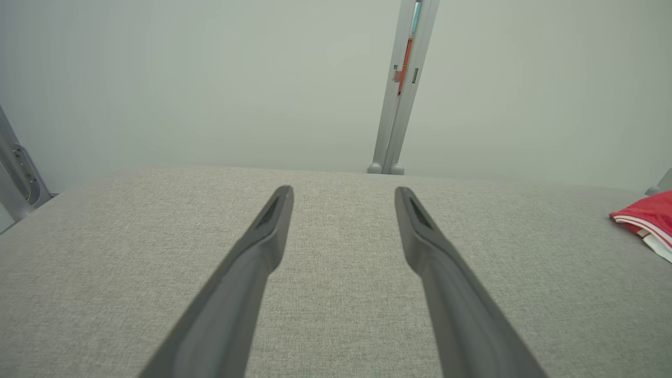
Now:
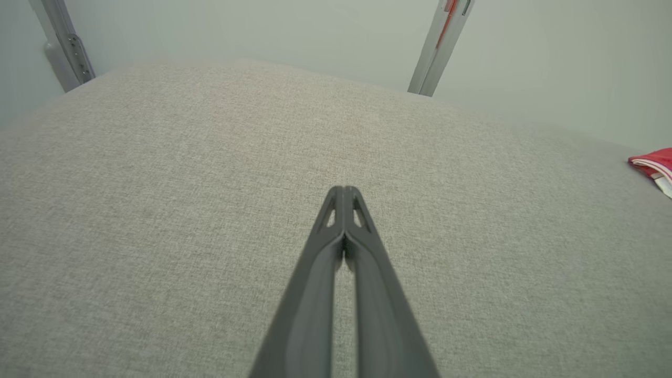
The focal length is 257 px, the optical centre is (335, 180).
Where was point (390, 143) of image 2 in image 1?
[351, 278]
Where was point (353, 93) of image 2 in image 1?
[308, 202]
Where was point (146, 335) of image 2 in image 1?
out of view
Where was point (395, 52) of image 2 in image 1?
[353, 128]
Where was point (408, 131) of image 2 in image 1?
[371, 252]
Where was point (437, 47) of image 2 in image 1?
[392, 119]
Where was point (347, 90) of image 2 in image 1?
[301, 200]
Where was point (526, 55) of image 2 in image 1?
[479, 115]
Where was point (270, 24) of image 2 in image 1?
[224, 117]
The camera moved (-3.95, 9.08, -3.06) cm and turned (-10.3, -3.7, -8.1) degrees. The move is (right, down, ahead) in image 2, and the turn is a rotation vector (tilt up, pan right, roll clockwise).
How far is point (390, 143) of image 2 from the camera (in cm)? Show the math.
Match in image 1: (351, 278)
Lens distortion: small
With the camera's turn undone = (351, 278) rotated by (10.3, 3.7, 8.1) degrees = (356, 231)
Disparity in y = 231 - 143 = 88 px
Pixels from centre = 231 - 180 = 51 px
Depth = (focal length * move down - pixels from centre * move ahead) / disparity = (257 * 9.08 - 51 * (-3.06)) / 88 = (2333.56 - (-156.06)) / 88 = 2489.62 / 88 = 28.3 cm
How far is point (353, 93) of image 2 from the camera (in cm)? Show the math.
Match in image 1: (308, 202)
Lens distortion: small
With the camera's turn undone = (308, 202) rotated by (10.3, 3.7, 8.1) degrees = (325, 153)
Disparity in y = 153 - 93 = 60 px
Pixels from centre = 153 - 180 = -27 px
Depth = (focal length * move down - pixels from centre * move ahead) / disparity = (257 * 9.08 - (-27) * (-3.06)) / 60 = (2333.56 - 82.62) / 60 = 2250.94 / 60 = 37.5 cm
